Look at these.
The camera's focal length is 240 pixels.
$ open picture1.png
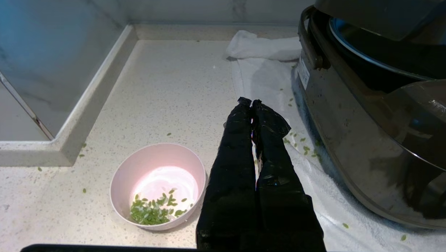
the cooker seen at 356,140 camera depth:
10in.
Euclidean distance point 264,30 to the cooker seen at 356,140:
18in.
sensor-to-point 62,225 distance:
12in.
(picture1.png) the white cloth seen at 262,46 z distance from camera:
22in.
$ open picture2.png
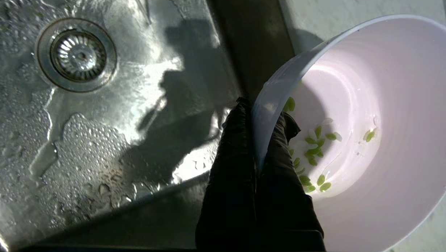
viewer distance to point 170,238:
17in.
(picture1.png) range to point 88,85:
17in.
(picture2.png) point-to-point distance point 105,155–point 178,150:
5in.
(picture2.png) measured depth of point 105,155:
16in.
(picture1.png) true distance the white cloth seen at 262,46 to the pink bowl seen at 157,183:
16in.
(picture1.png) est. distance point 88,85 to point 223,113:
10in.
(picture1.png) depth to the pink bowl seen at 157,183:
13in.
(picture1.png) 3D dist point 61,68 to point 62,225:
9in.
